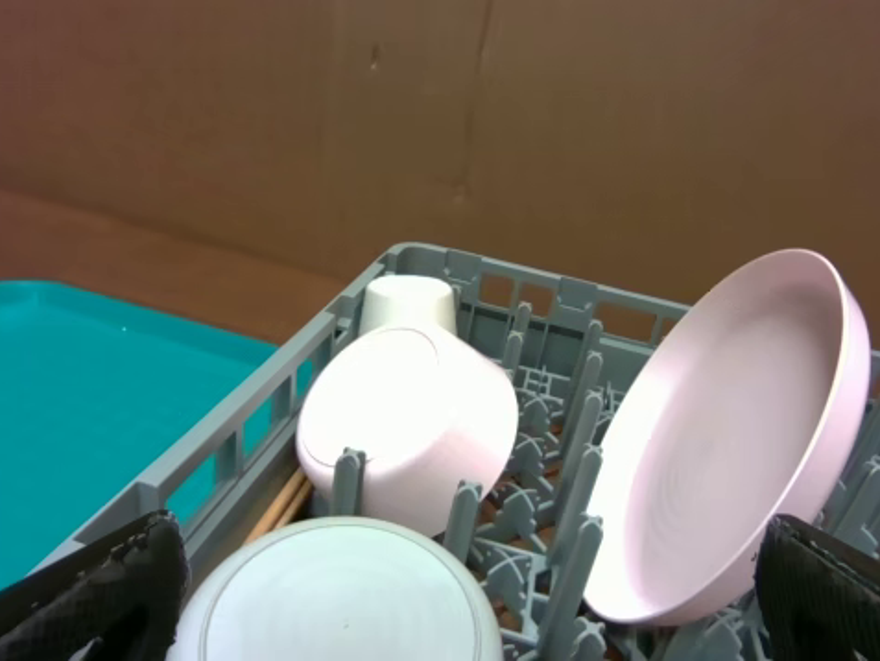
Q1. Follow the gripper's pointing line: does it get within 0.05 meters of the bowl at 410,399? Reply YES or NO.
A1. NO.

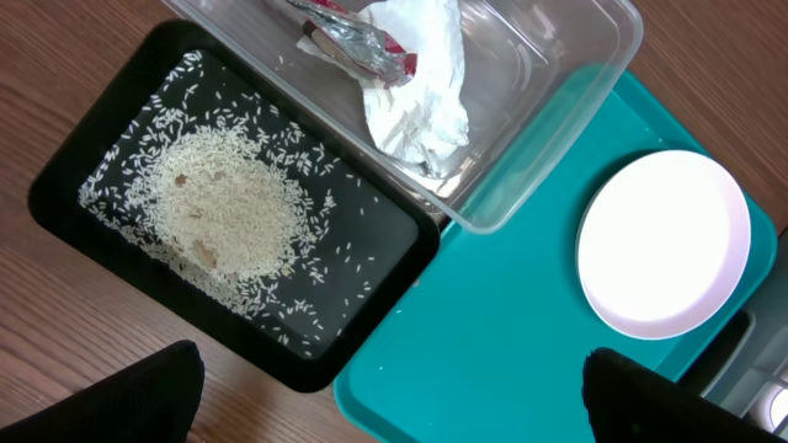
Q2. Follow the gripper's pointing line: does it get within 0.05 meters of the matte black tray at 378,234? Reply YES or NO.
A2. NO.

